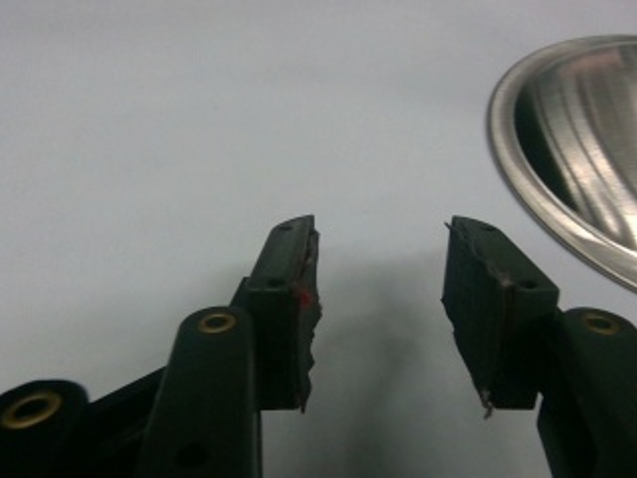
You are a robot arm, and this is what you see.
is the spot at pixel (452, 297) further away than 20 cm from cam
A: Yes
B: No
Answer: B
Can you tell me which is farther away, the spot at pixel (277, 433) or the spot at pixel (361, 74)?
A: the spot at pixel (277, 433)
B: the spot at pixel (361, 74)
Answer: B
camera to the spot at pixel (626, 335) longer than camera to the spot at pixel (423, 96)?
A: Yes
B: No
Answer: B
Which is at a greater distance from the camera, the spot at pixel (508, 443) or the spot at pixel (198, 132)?
A: the spot at pixel (508, 443)
B: the spot at pixel (198, 132)
Answer: B
What is the distance between the spot at pixel (452, 297) and the spot at pixel (361, 74), measured point to point?
A: 21.6 cm
B: 13.0 cm
Answer: B
Tell me how far it is between the spot at pixel (198, 132) and the spot at pixel (508, 443).
A: 8.7 cm
B: 25.1 cm
C: 14.7 cm
Answer: C
